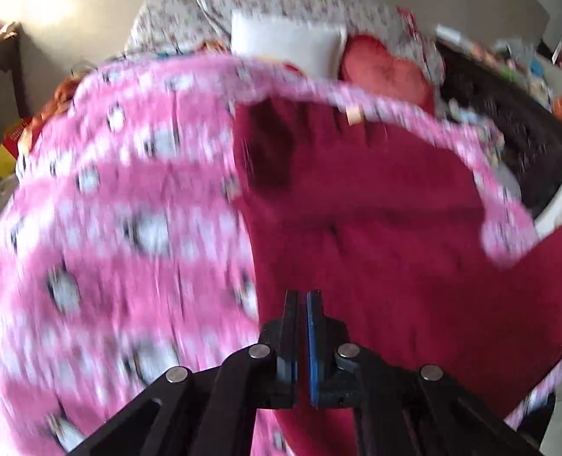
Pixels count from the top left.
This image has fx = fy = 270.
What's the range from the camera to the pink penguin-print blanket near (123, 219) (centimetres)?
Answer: Roughly 24.5 cm from the viewpoint.
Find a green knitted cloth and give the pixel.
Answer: This photo doesn't show any green knitted cloth.
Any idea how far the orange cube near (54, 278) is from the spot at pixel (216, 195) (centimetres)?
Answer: I don't see the orange cube anywhere in the frame.
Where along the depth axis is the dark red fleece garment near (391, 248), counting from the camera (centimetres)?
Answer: Maybe 29.4 cm.
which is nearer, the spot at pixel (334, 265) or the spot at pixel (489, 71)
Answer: That's the spot at pixel (334, 265).
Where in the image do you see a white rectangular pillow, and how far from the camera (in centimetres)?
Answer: (287, 42), 71.9 cm
